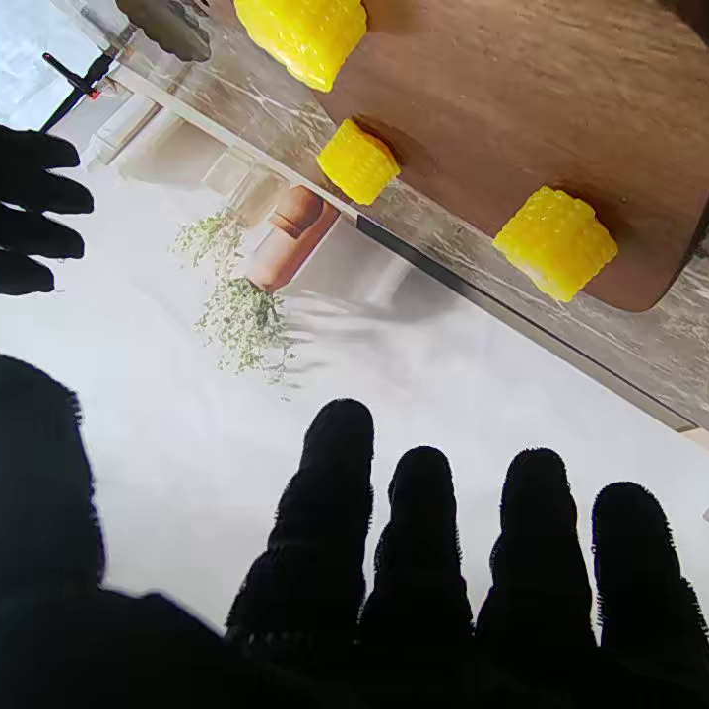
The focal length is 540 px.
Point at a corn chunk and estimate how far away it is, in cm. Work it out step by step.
Pixel: (557, 244)
Opposite edges: (521, 207), (594, 274)
Size in pixels = sqrt((594 - 521)**2 + (274 - 207)**2) = 99 px
Real size ~ 4.4 cm
Depth = focal length * real size / size in pixels = 540 * 4.4 / 99 = 24.0 cm
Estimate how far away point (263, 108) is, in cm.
53.1
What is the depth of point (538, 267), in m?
0.24
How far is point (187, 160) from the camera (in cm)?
89.2
